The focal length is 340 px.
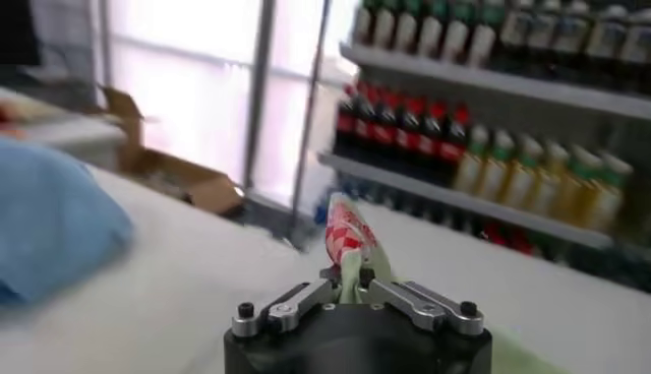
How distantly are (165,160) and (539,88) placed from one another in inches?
83.24

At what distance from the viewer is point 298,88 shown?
1813 millimetres

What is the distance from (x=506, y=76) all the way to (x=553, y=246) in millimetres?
613

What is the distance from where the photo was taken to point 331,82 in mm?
1639

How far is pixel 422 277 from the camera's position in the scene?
457mm

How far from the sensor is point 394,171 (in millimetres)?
1093

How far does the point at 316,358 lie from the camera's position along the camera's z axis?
0.471 feet

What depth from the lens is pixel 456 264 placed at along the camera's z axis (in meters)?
0.51

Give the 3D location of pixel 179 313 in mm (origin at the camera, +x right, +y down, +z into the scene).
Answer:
(-145, 120, 331)

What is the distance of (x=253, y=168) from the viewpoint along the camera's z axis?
6.808 ft

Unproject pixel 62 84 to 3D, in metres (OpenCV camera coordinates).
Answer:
(-1.725, -0.704, 2.178)

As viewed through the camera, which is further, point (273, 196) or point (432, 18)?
point (273, 196)

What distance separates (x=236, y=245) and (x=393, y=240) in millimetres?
246

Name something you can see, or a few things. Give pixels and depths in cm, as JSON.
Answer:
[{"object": "light blue cloth", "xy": [51, 229], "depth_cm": 32.7}]

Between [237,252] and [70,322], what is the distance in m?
0.18

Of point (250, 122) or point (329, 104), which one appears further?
point (250, 122)

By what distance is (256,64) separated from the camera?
1.84 m

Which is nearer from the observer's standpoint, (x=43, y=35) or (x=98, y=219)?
(x=98, y=219)
